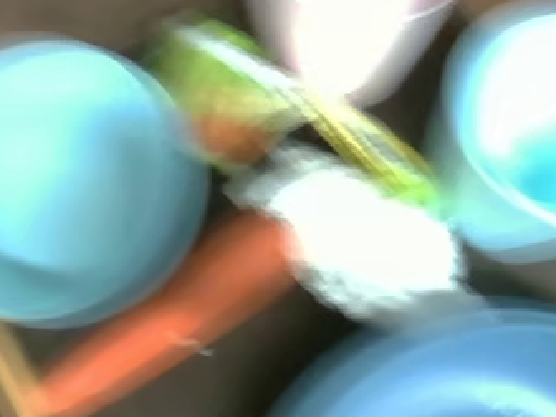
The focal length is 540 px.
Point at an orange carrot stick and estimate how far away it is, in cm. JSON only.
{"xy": [234, 277], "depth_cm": 23.7}
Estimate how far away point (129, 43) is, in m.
0.281
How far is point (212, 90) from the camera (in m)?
0.233
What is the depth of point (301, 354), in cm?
24.9
